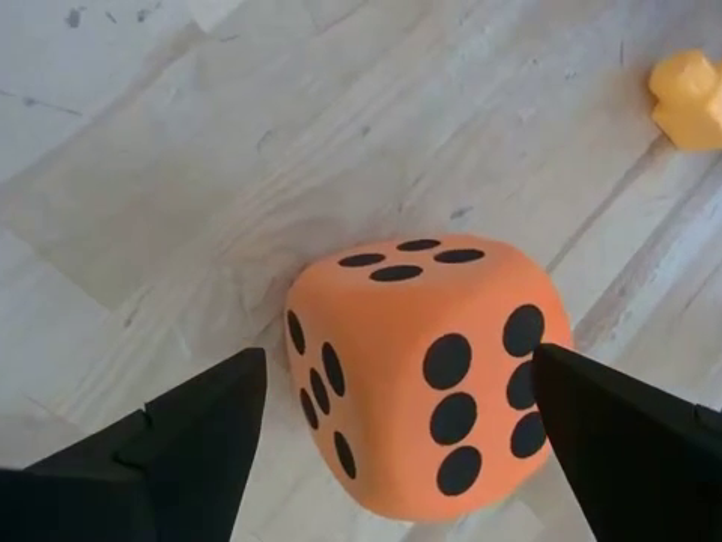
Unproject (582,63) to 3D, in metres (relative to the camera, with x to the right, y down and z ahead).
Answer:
(0.111, -0.103, 0.244)

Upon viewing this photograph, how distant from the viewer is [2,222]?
0.481 ft

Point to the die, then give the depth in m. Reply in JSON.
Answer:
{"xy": [423, 375], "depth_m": 0.131}

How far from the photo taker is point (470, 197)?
0.746ft

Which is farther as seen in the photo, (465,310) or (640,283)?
(640,283)

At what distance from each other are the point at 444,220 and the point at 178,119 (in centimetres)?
12.0

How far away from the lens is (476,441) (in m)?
0.15

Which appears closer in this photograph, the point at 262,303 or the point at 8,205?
the point at 8,205

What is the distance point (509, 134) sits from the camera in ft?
0.76

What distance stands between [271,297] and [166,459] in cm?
13.0

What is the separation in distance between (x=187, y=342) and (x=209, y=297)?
0.74 inches

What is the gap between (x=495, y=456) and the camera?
0.494ft

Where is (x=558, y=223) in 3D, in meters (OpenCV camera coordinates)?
(0.104, -0.025, 0.257)

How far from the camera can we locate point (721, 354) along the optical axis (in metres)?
0.36

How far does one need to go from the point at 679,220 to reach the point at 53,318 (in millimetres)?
338

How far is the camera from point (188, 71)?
16.3 cm

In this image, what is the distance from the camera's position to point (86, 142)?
15.3 centimetres

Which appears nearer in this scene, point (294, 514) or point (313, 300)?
point (313, 300)
